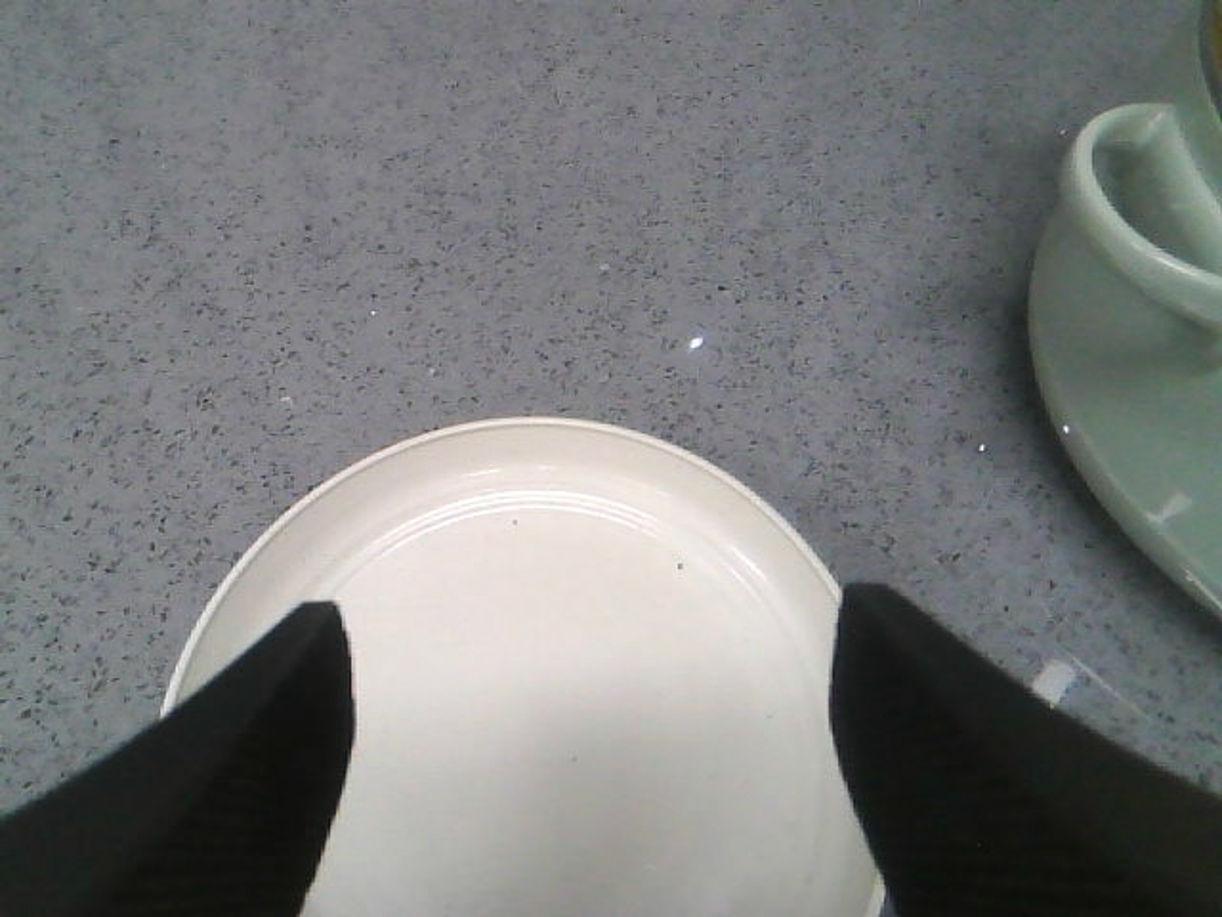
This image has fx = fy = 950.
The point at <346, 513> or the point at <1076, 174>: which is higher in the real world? The point at <1076, 174>.
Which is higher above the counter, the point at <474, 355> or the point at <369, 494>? The point at <369, 494>.
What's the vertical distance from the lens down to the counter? 11.2 inches.
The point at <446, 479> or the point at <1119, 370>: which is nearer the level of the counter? The point at <446, 479>.
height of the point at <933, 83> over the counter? 0.0 inches.
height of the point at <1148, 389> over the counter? 2.8 inches.
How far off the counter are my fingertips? 6.6 inches.
